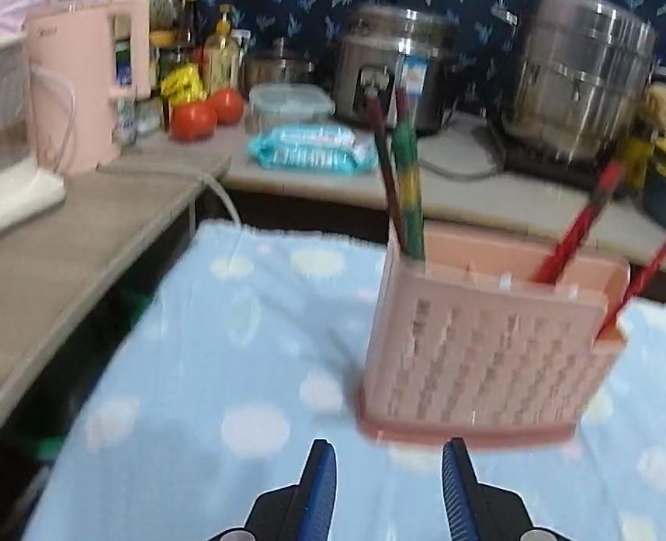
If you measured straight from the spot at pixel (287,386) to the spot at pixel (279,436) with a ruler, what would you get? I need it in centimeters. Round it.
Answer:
5
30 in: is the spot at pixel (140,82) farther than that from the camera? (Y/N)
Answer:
N
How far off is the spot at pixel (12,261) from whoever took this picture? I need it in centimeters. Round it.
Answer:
42
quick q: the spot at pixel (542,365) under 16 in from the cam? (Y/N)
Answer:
Y
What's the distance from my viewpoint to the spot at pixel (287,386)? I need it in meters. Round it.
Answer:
0.37
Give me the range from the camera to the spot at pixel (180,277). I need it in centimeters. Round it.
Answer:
48
